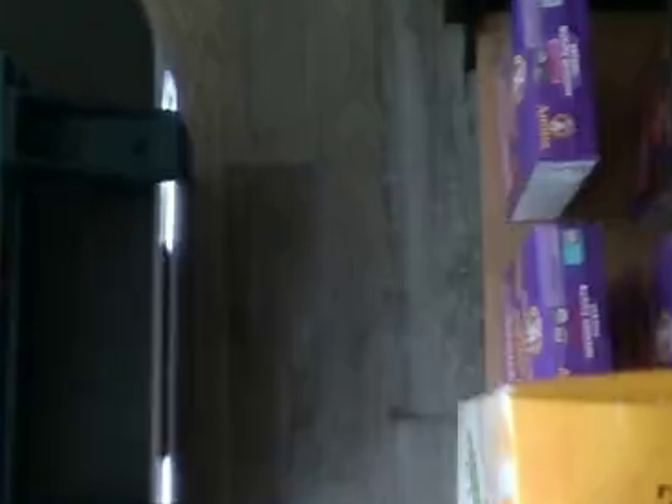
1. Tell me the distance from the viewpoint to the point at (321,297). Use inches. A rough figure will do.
41 inches
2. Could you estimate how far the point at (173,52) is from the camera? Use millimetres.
1107 millimetres
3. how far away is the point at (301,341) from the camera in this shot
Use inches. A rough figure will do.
41 inches
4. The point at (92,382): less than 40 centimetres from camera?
No
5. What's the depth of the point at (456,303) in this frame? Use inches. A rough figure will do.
41 inches
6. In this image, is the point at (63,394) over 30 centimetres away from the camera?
Yes
